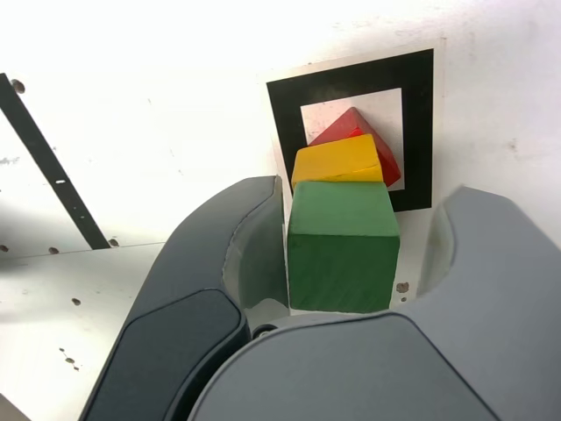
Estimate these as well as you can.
**Guess how far the yellow cube @ [337, 162] is from the lens. A rough figure will do.**
0.16m

**Does the gap between the lens and the red cube @ [354, 132] exceed 0.32m? Yes or no?**
No

**I'm wondering how far the spot at [142, 143] is from the red cube @ [354, 132]. A rough figure will do.**
0.15m

**Tell me the distance from the camera to the spot at [337, 85]. A rough figure will do.**
0.21m

**Work out how much farther the spot at [142, 143] lies from the camera than the spot at [380, 64] does. A rough figure will do.**
0.04m

